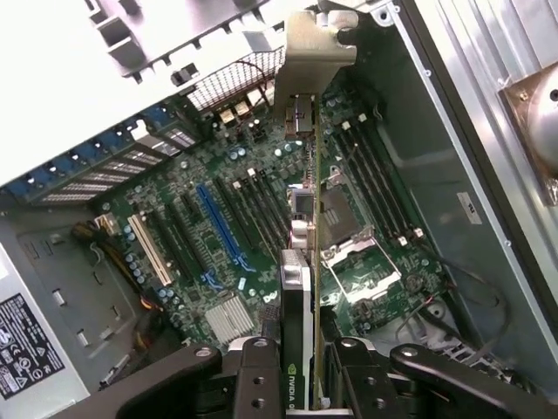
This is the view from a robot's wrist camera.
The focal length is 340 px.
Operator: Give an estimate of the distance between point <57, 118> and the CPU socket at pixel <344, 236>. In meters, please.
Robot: Straight line: 0.365 meters.
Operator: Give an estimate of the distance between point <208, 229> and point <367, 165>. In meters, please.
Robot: Straight line: 0.195 meters.
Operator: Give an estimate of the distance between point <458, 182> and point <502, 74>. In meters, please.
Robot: Straight line: 0.237 meters.
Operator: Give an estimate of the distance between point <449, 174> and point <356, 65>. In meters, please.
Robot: Straight line: 0.151 meters.
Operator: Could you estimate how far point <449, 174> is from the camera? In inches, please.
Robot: Maybe 11.6 inches.
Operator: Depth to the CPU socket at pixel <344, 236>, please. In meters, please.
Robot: Maybe 0.395 meters.
